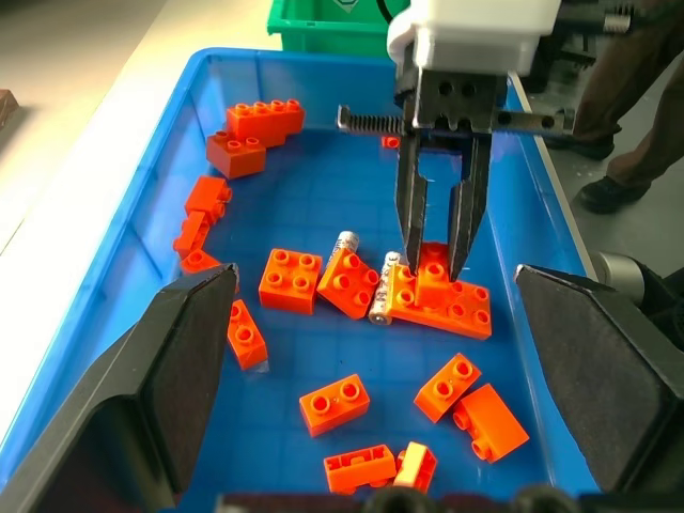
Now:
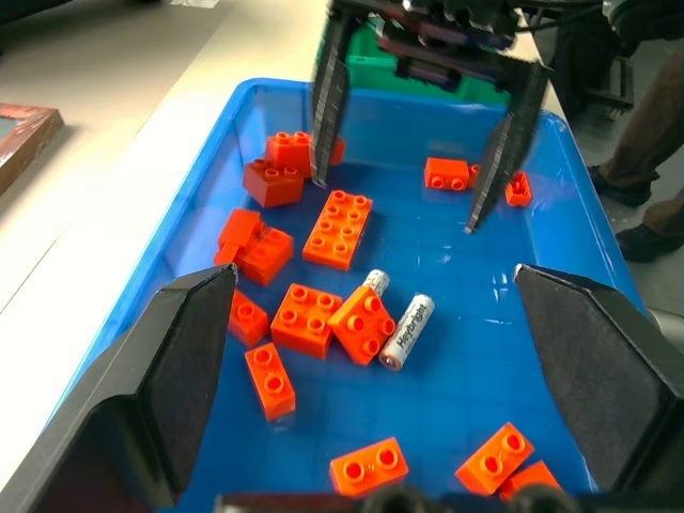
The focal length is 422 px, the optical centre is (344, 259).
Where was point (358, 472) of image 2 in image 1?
[324, 405]
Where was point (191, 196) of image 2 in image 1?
[153, 166]
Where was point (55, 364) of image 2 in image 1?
[36, 336]
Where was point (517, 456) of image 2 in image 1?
[466, 381]
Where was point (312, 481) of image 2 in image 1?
[285, 421]
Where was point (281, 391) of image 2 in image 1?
[252, 341]
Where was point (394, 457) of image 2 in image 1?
[356, 390]
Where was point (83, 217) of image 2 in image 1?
[49, 196]
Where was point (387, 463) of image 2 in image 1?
[350, 395]
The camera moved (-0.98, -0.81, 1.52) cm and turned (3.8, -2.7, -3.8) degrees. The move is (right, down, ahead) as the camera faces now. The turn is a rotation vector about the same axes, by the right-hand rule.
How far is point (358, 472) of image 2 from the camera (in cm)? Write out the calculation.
Same point in image 1: (324, 405)
Lens distortion: small
Corrected for the turn = (324, 405) rotated by (-3.8, 2.7, 3.8) degrees = (333, 436)
Parallax in y = 436 - 472 = -36 px
Pixels from centre = 436 - 259 = 177 px
Depth = (focal length * move down - pixels from centre * move ahead) / parallax = (422 * (-0.81) - 177 * 1.52) / (-36) = (-341.82 - 269.04) / (-36) = -610.86 / (-36) = 17.0 cm
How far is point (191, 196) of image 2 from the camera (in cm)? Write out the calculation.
Same point in image 1: (153, 166)
Lens distortion: small
Corrected for the turn = (153, 166) rotated by (-3.8, 2.7, 3.8) degrees = (184, 185)
Parallax in y = 185 - 196 = -11 px
Pixels from centre = 185 - 259 = -74 px
Depth = (focal length * move down - pixels from centre * move ahead) / parallax = (422 * (-0.81) - (-74) * 1.52) / (-11) = (-341.82 - (-112.48)) / (-11) = -229.34 / (-11) = 20.8 cm
